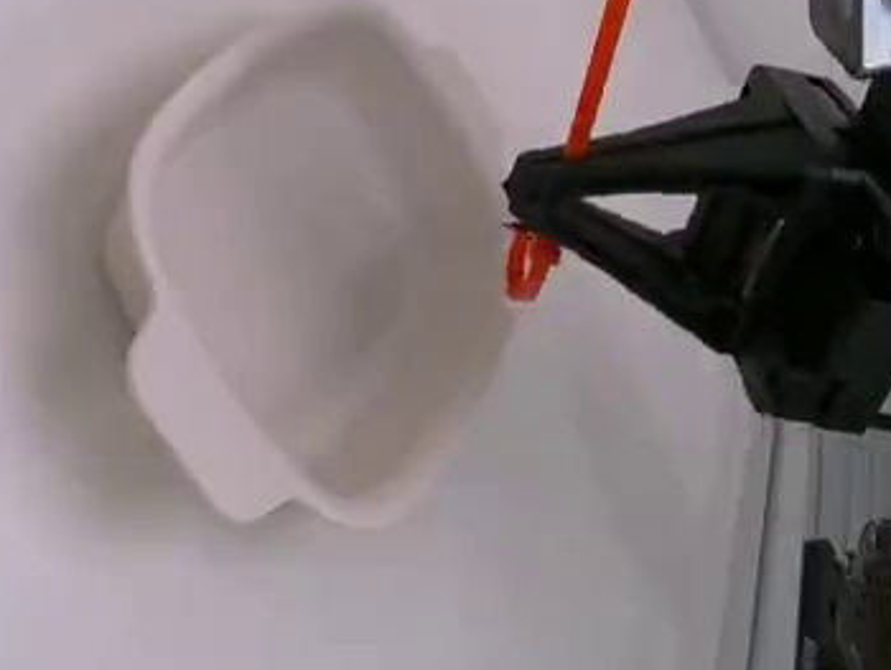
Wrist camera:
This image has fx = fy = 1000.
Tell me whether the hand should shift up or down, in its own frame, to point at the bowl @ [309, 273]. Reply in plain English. In gripper coordinates, pointing straight at the bowl @ [309, 273] requires the gripper to move down.
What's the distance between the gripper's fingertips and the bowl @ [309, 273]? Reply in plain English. The Euclidean distance from the gripper fingertips to the bowl is 0.272 m.
